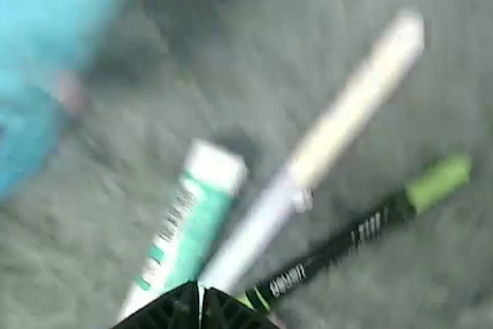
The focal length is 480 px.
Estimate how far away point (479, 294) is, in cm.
20.0
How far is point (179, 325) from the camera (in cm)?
11.9
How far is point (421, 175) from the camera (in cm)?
19.1
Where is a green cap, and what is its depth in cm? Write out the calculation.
Location: (451, 174)
Edges: (410, 200), (470, 161)
Size in pixels = sqrt((470 - 410)^2 + (200 - 161)^2) = 72 px
Physical size ≈ 2.9 cm
Depth = focal length * physical size / size in pixels = 480 * 2.9 / 72 = 19.3 cm
